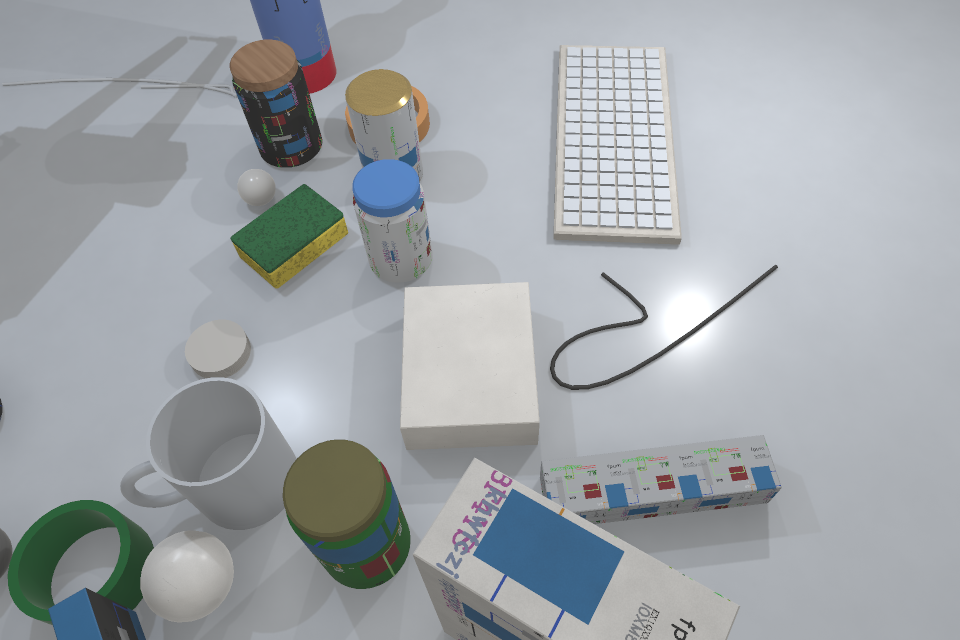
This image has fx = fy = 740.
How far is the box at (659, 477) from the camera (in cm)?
58.8
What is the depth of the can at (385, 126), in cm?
74.0
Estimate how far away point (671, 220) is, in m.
0.76
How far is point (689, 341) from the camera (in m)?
0.70
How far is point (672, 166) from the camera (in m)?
0.81
